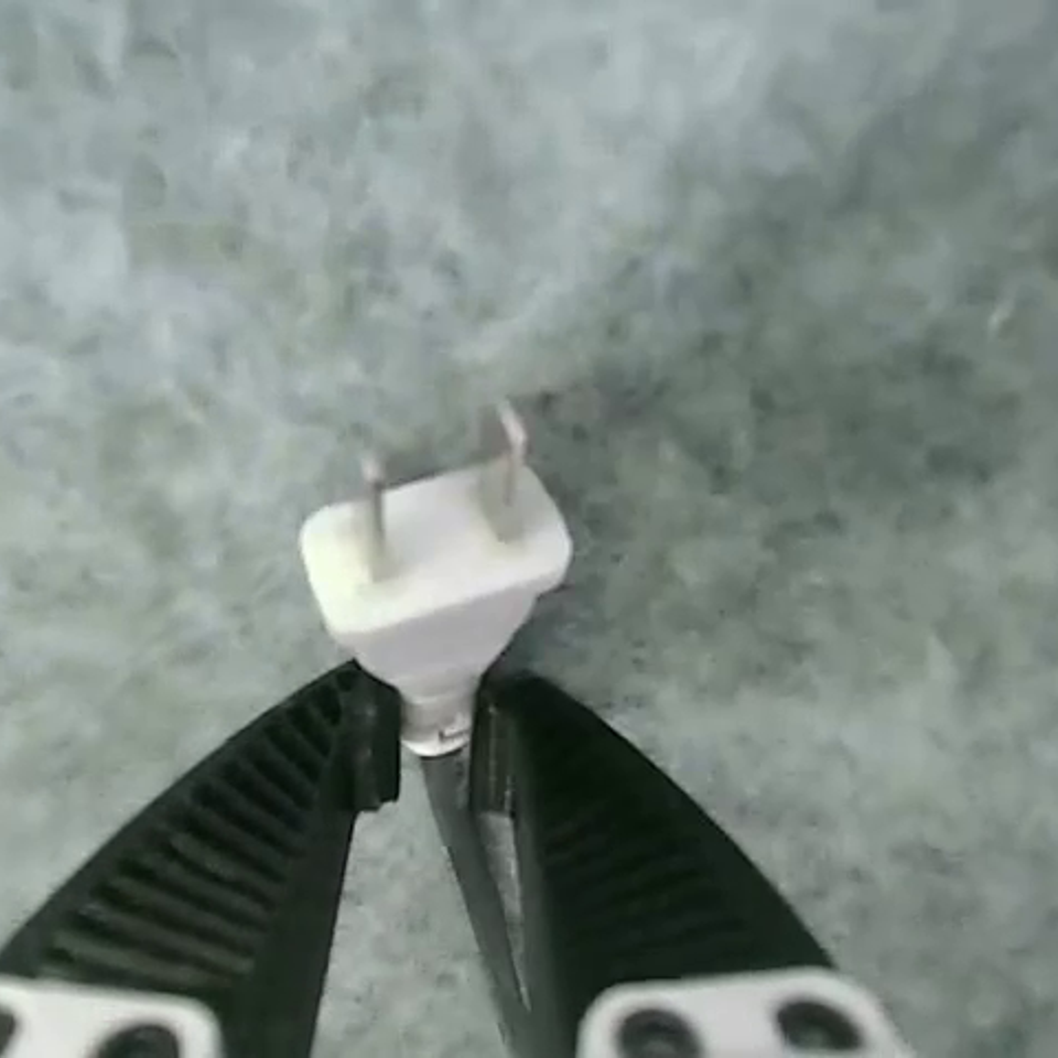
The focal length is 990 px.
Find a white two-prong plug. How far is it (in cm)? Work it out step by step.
Pixel: (437, 563)
Edges: (336, 639), (570, 535)
Apparent size = √((570 - 336)² + (639 - 535)²) = 256 px
True size ≈ 2.4 cm
Distance from the camera = focal length × true size / apparent size = 990 × 2.4 / 256 = 9.3 cm
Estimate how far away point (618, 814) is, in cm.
9.7
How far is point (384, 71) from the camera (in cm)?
7.5
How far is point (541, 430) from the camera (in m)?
0.094
